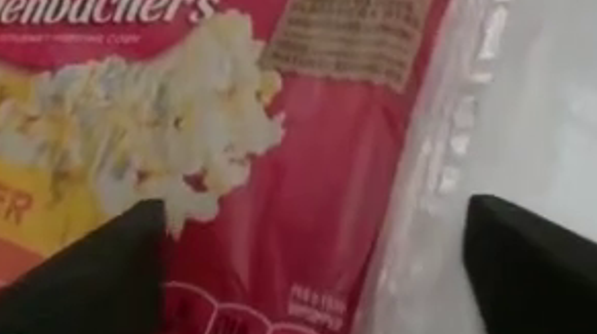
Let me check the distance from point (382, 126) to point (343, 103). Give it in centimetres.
0.7 centimetres.
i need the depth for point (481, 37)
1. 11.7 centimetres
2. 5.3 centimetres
1
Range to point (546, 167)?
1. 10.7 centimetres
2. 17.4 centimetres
1
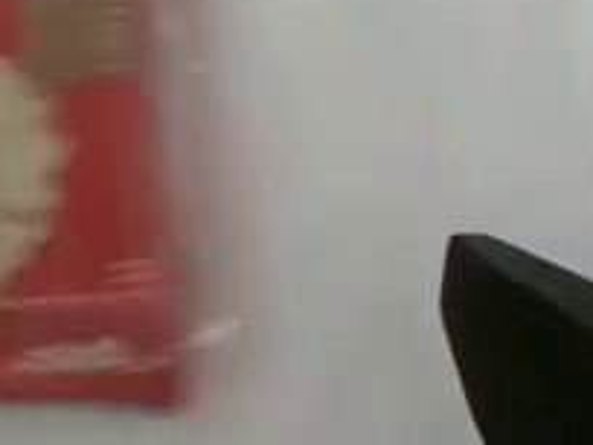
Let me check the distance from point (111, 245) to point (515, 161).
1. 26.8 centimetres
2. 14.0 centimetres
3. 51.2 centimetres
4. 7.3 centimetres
4
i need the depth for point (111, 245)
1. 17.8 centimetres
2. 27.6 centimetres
1
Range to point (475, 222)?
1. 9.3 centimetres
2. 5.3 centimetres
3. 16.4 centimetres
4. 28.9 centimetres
3
